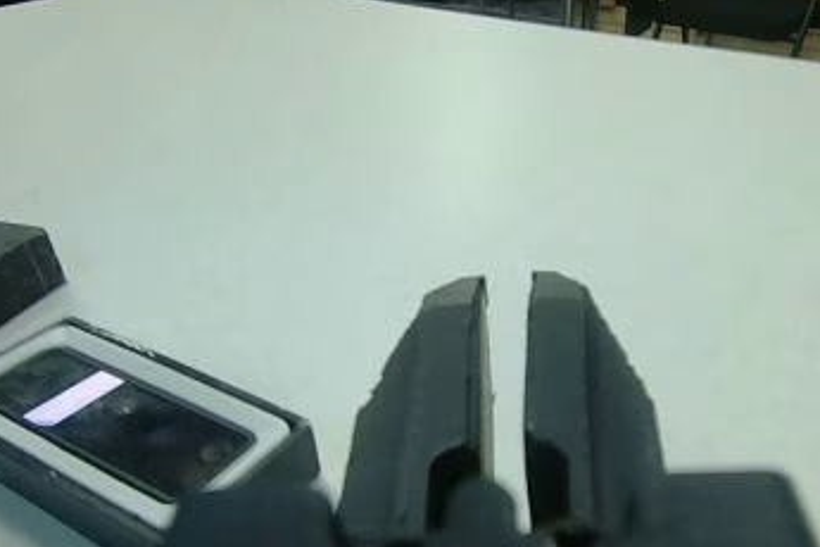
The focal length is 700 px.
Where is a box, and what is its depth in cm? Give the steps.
Location: (269, 436)
Opposite edges: (76, 531), (159, 355)
Size in pixels = √((159 − 76)² + (531 − 355)²) = 195 px
True size ≈ 5.5 cm
Distance from the camera = focal length × true size / size in pixels = 700 × 5.5 / 195 = 19.7 cm
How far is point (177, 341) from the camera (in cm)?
26.2
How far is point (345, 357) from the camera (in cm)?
25.6
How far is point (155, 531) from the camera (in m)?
0.165
